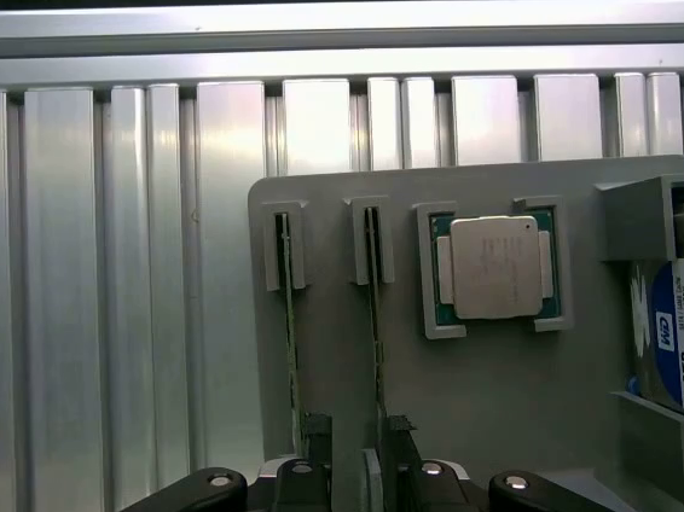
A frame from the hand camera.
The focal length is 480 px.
For this image, determine the depth of the grey tray located at (516, 440). Answer in mm.

About 215 mm

I want to know how far the processor located at (494, 268) is from the camera. Answer in mm.

About 201 mm

the depth at the point at (349, 59) in mm?

About 224 mm

Taking depth into account, what's the distance between the grey tray located at (516, 440) and the processor located at (494, 268) in mm?

About 80 mm

Where along the depth axis is the point at (671, 245), counting from the camera in mm?

About 181 mm

